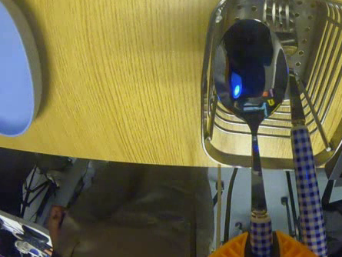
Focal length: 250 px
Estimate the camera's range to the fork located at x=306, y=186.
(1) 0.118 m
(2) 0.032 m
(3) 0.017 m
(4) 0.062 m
(1)

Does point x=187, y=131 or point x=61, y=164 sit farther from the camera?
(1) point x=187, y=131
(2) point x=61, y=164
(2)

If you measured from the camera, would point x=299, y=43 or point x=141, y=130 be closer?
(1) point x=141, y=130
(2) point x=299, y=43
(2)

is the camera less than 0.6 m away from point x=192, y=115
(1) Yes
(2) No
(1)

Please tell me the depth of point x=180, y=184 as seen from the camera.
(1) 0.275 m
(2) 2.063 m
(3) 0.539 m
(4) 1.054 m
(3)

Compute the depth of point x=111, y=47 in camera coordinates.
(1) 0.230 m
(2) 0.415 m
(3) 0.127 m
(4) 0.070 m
(1)

